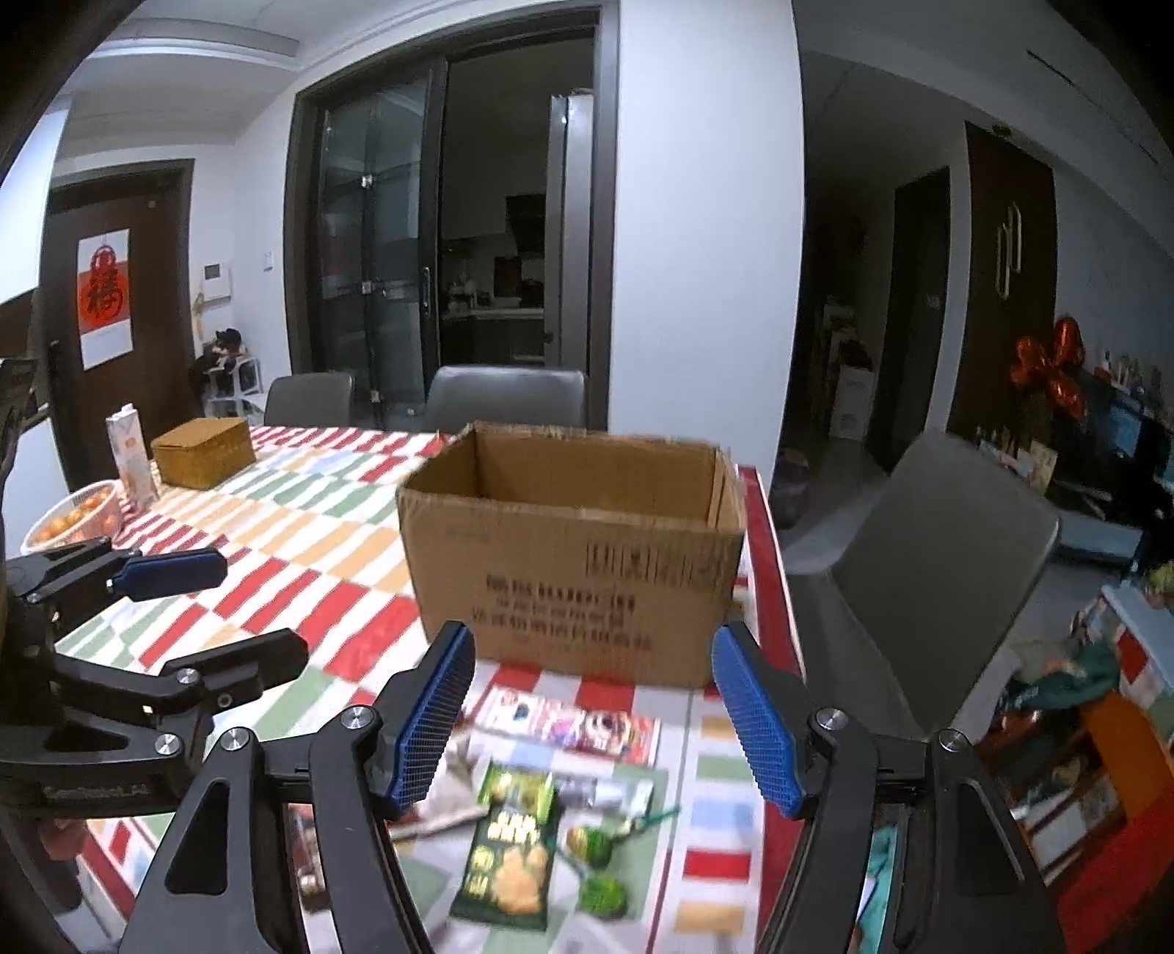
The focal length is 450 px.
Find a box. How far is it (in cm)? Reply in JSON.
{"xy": [580, 551], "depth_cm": 27.4}
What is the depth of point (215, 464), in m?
0.630
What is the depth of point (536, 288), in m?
3.488
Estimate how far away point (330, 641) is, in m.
0.353
